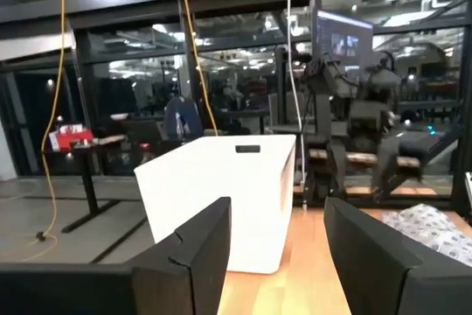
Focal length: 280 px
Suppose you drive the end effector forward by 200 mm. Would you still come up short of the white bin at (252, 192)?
yes
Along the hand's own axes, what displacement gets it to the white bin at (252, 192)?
8 mm to the left, then 166 mm down, then 348 mm forward.
